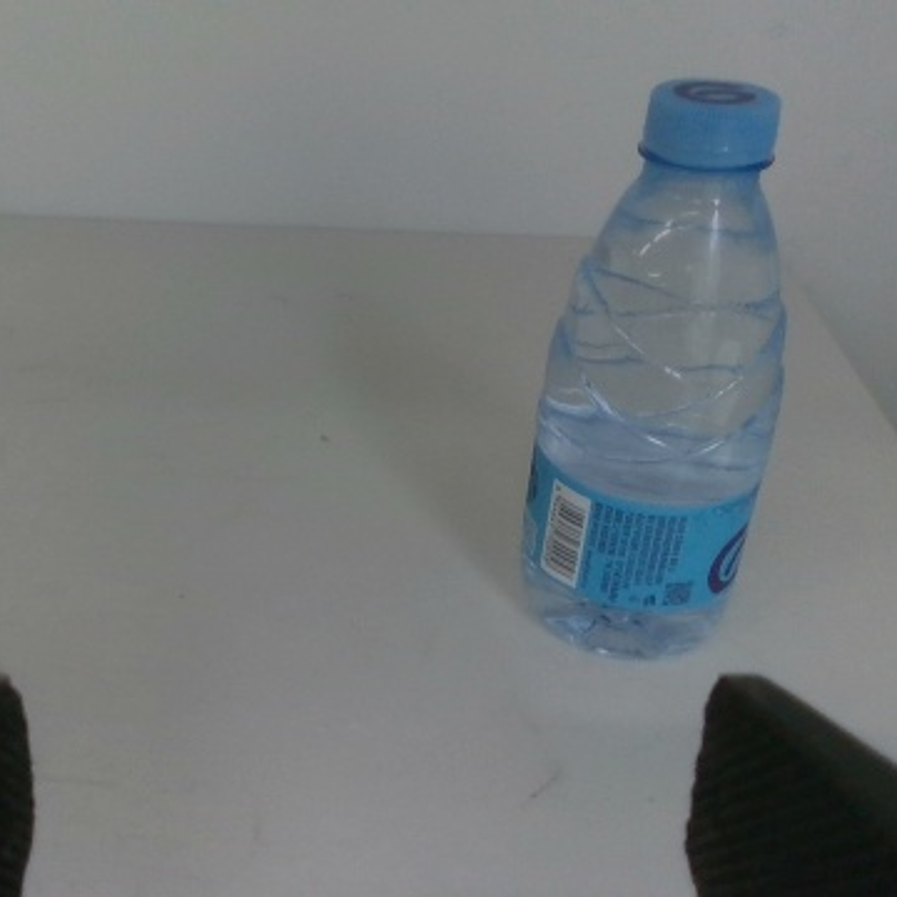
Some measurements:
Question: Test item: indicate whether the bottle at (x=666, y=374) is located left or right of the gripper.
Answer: Right.

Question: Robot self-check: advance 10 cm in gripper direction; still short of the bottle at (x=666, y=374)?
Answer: yes

